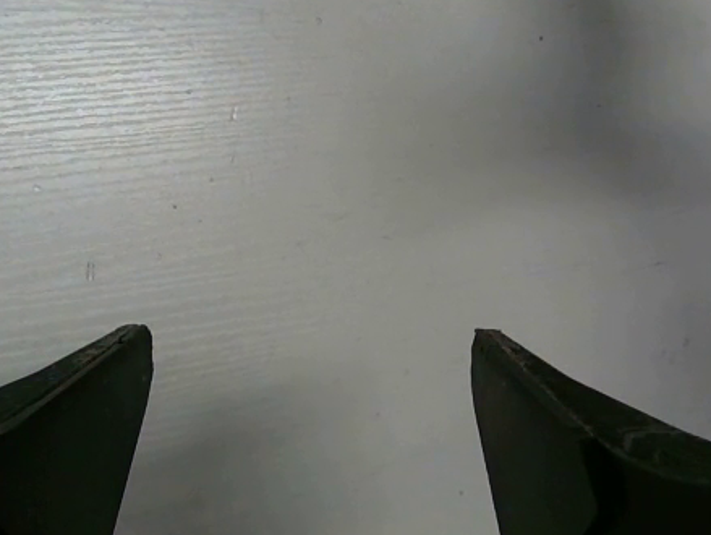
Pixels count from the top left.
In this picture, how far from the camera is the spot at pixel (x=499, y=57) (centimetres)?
30.9 cm
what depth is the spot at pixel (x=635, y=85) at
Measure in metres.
0.350 m
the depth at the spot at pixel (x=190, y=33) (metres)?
0.244 m
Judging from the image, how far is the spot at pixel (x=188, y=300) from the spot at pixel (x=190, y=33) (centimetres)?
10.4 cm
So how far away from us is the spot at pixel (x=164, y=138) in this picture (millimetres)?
240 mm
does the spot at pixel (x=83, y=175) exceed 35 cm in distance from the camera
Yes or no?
No
